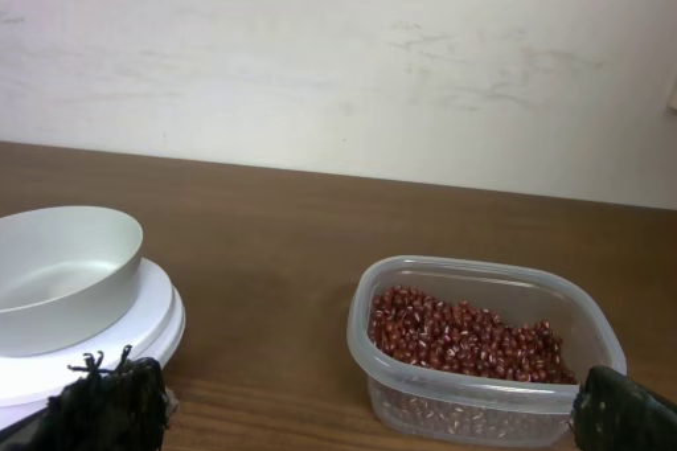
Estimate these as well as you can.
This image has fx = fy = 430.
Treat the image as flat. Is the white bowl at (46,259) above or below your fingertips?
above
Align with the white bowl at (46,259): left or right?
left
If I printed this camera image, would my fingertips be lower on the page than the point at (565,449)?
no
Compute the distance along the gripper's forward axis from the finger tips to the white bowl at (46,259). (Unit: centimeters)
20.4 centimetres
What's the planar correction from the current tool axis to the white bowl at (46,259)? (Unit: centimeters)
24.7 centimetres left, 8.2 centimetres down
